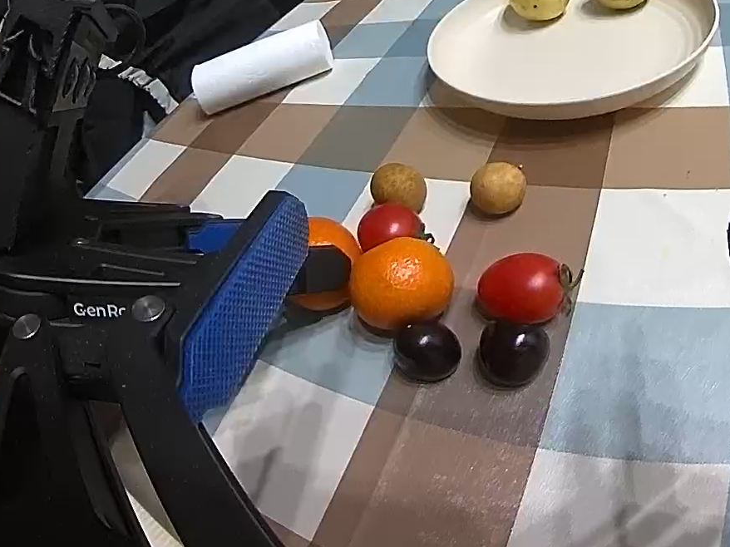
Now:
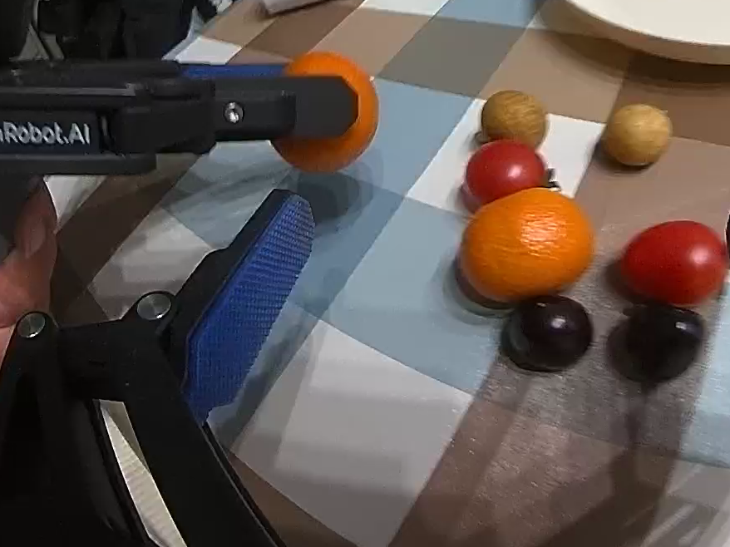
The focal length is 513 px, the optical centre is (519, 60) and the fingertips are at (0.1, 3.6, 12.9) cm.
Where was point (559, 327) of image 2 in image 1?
[425, 344]
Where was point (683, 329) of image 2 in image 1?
[523, 340]
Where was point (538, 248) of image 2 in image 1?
[399, 282]
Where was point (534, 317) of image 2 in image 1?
[406, 338]
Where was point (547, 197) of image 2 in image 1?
[407, 244]
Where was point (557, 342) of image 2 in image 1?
[428, 357]
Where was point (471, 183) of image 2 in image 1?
[360, 239]
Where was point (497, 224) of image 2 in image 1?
[368, 266]
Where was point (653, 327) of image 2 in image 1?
[498, 340]
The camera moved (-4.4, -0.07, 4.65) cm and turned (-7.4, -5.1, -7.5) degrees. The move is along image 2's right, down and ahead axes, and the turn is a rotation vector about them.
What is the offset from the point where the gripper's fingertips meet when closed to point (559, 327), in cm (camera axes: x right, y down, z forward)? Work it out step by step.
In image 1: (425, 344)
Lens distortion: too large to triangulate
Depth: about 13.2 cm
Right of the camera: about 1.1 cm
Down from the camera: about 7.6 cm
Offset = (right, down, depth) - fingertips = (1.1, 7.6, 13.2) - (0.1, 3.6, 12.9) = (1.0, 4.0, 0.3) cm
Is that point where the fingertips would close? no
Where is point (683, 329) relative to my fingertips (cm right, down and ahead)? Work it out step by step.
In image 1: (523, 340)
Lens distortion: too large to triangulate
Depth: about 12.4 cm
Right of the camera: about 4.6 cm
Down from the camera: about 7.6 cm
Offset = (right, down, depth) - fingertips = (4.6, 7.6, 12.4) - (0.1, 3.6, 12.9) = (4.5, 4.0, -0.5) cm
Is that point where the fingertips would close? no
